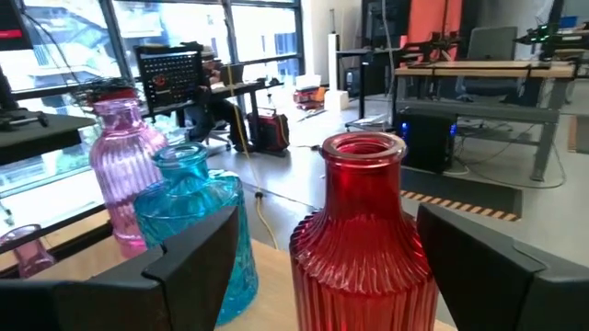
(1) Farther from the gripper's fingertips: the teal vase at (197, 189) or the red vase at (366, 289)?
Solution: the teal vase
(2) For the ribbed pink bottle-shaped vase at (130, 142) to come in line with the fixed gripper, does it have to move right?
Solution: yes
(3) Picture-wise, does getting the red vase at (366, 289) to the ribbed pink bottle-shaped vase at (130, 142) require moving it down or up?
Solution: up
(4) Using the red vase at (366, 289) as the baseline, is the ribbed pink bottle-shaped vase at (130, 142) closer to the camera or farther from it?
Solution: farther
